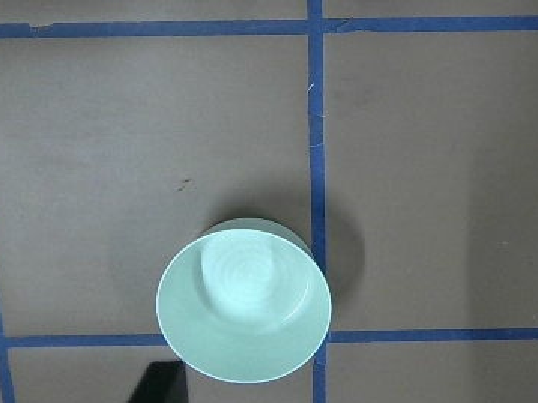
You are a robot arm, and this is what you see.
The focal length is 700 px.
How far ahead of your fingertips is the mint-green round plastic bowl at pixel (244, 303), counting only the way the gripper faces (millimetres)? 351 millimetres
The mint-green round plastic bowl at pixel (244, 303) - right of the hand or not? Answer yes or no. no
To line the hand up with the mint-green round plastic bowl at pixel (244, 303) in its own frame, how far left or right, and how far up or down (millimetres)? left by 90 millimetres, down by 114 millimetres
